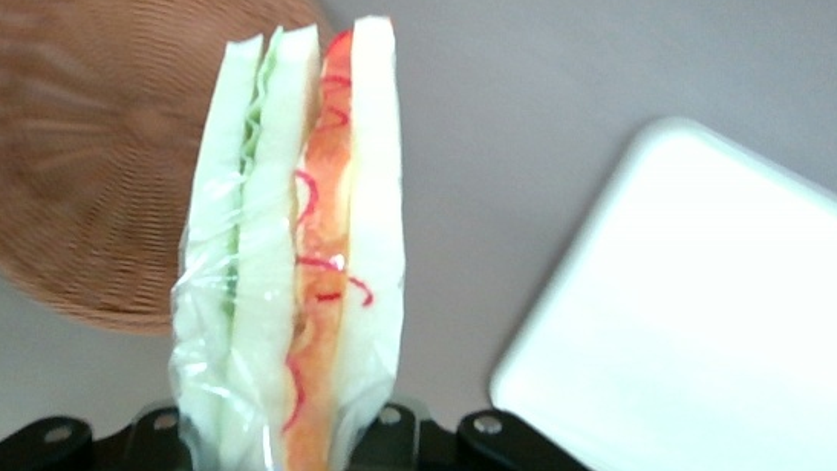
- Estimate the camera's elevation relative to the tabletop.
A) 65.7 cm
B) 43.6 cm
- B) 43.6 cm
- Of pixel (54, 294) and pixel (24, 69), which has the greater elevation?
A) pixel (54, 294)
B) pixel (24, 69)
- A) pixel (54, 294)
